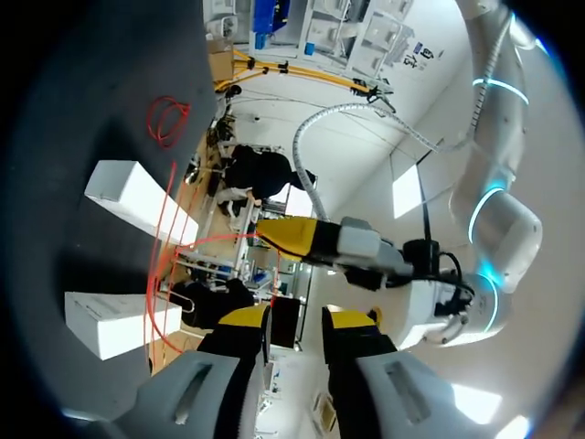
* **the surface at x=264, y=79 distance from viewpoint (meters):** 1.85
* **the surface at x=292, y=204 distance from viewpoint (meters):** 2.51
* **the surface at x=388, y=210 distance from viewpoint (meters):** 2.76
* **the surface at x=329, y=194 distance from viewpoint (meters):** 4.55
